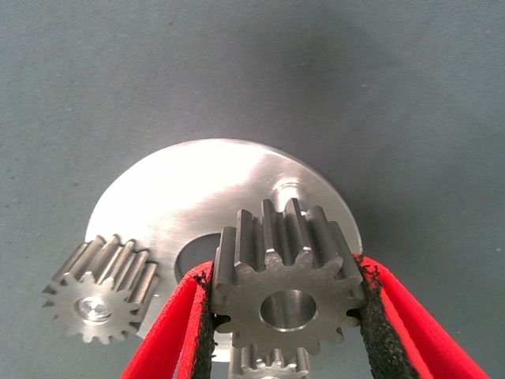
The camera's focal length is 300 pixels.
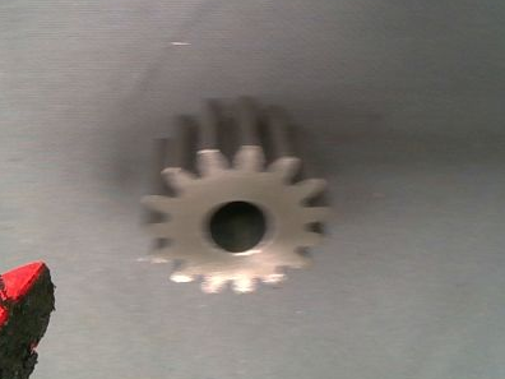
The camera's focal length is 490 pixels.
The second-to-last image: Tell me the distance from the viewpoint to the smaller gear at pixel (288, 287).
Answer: The camera is 77 millimetres from the smaller gear at pixel (288, 287).
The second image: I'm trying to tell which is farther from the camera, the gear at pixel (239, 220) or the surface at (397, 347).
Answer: Farther: the surface at (397, 347)
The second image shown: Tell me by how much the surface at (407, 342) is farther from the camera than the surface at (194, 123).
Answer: Around 53 millimetres deeper.
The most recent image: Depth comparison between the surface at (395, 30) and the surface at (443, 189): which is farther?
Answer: My answer is the surface at (443, 189).
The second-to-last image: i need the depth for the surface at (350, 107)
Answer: It's 126 millimetres away.
